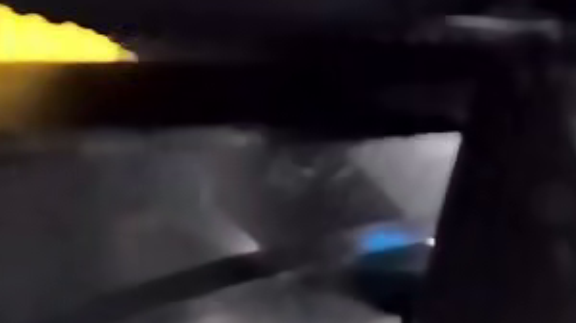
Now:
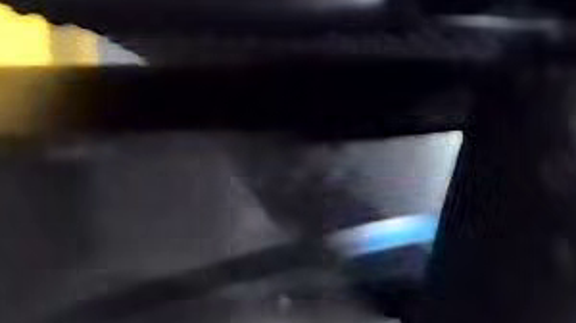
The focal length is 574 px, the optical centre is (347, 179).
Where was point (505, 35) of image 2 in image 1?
on the gripper
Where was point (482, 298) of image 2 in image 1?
on the gripper
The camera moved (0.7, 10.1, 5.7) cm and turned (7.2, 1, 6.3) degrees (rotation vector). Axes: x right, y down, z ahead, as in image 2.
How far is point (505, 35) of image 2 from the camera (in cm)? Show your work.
Match in image 1: it moves with the camera, so can't triangulate
Depth ≈ 5.6 cm
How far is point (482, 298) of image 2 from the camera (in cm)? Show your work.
Match in image 1: it moves with the camera, so can't triangulate
Depth ≈ 6.3 cm
